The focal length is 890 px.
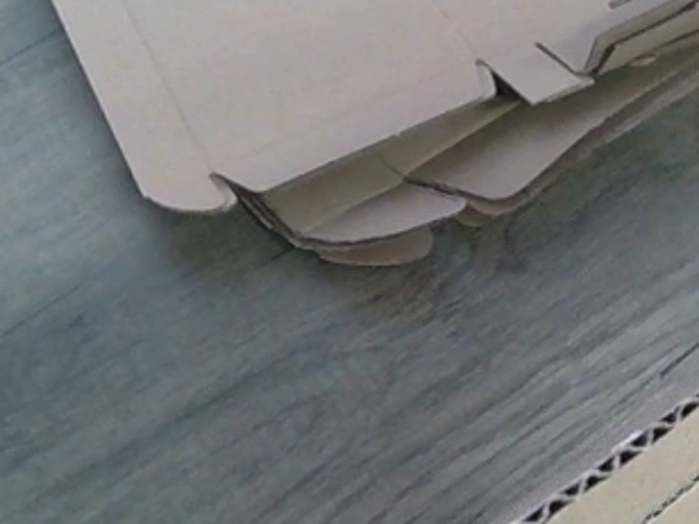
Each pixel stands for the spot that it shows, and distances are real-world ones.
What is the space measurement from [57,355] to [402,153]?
172mm

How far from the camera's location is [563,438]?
346 millimetres

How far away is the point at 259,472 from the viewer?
0.341 meters

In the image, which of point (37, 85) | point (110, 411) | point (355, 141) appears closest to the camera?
point (110, 411)

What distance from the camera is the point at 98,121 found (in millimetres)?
434

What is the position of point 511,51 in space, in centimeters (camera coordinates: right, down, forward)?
(7.5, -9.6, 40.6)

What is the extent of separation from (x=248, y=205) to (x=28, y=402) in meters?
0.121

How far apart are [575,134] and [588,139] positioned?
1.1 centimetres

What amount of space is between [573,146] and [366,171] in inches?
3.63

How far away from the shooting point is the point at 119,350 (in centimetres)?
36.9

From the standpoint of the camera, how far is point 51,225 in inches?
15.83

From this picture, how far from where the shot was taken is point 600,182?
411 mm

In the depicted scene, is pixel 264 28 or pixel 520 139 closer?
pixel 520 139

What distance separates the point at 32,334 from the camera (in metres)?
0.374

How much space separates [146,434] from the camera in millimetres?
350

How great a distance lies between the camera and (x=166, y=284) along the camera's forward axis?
386mm

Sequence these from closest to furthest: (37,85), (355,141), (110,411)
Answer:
(110,411) < (355,141) < (37,85)

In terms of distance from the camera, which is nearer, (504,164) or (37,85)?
(504,164)

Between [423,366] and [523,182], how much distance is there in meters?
0.087

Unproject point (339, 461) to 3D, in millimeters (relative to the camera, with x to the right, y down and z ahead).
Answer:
(-4, 77, 342)

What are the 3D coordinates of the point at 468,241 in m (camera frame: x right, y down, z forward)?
(0.053, -0.009, 0.395)

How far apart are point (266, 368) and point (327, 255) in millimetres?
57

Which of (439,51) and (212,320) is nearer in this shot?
(212,320)
